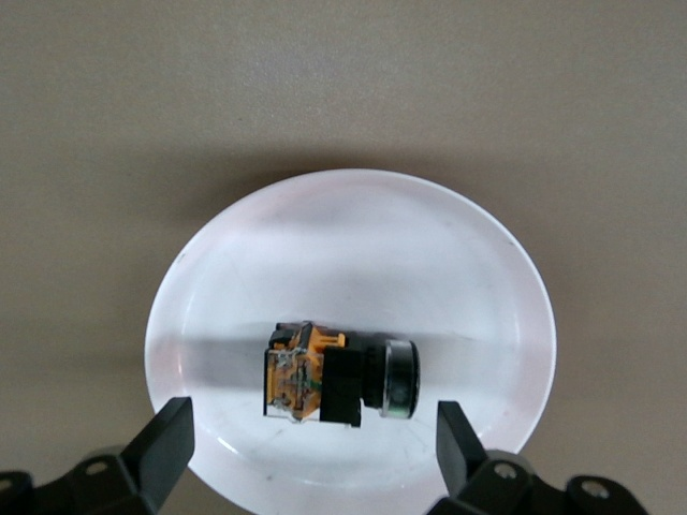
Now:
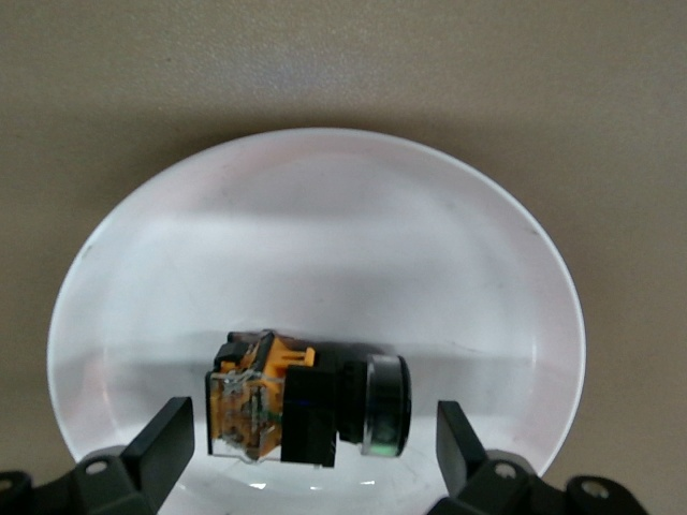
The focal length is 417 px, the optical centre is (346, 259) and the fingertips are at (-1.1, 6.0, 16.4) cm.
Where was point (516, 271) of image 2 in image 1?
[501, 275]
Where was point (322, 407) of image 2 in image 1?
[351, 379]
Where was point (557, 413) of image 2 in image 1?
[537, 391]
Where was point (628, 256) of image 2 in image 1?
[590, 263]
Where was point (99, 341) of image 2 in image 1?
[178, 329]
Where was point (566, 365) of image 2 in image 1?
[542, 351]
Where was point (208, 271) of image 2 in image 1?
[263, 275]
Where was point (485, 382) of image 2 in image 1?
[479, 364]
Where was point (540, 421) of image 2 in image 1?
[523, 397]
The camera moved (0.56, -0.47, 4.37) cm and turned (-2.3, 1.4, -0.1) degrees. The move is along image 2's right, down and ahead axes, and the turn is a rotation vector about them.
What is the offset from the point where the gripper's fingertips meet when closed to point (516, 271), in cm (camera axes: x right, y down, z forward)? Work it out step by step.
Same point in image 1: (501, 275)
Lens distortion: small
Corrected for the turn = (501, 275) rotated by (2.3, -1.4, 0.1) degrees = (489, 258)
Shift in x = 489 − 516 = -27 px
Pixels from centre = 489 − 346 = 143 px
Depth = (focal length × move right − pixels from centre × move ahead) / shift = (417 × 0.56 − 143 × 4.37) / (-27) = (233.52 − 624.91) / (-27) = -391.39 / (-27) = 14.5 cm
Right of the camera = (x − centre x) × depth / focal length = (516 − 346) × 14.5 / 417 = 5.9 cm
Down from the camera = (y − centre y) × depth / focal length = (271 − 259) × 14.5 / 417 = 0.4 cm
From the fingertips = (right, down, depth) − fingertips = (5.9, 0.4, 14.5) − (-1.1, 6.0, 16.4) = (7.0, -5.6, -1.9) cm
If I closed now, would that point be between the fingertips? no
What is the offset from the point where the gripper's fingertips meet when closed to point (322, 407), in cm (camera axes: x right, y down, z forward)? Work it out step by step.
Same point in image 1: (351, 379)
Lens distortion: small
Corrected for the turn = (351, 379) rotated by (2.3, -1.4, 0.1) degrees = (341, 361)
Shift in y = 361 − 407 = -46 px
Pixels from centre = 361 − 259 = 102 px
Depth = (focal length × move down − pixels from centre × move ahead) / shift = (417 × (-0.47) − 102 × 4.37) / (-46) = (-195.99 − 445.74) / (-46) = -641.73 / (-46) = 14.0 cm
Right of the camera = (x − centre x) × depth / focal length = (322 − 346) × 14.0 / 417 = -0.8 cm
Down from the camera = (y − centre y) × depth / focal length = (407 − 259) × 14.0 / 417 = 5.0 cm
From the fingertips = (right, down, depth) − fingertips = (-0.8, 5.0, 14.0) − (-1.1, 6.0, 16.4) = (0.3, -1.0, -2.4) cm
If I closed now, would that point be between the fingertips? maybe
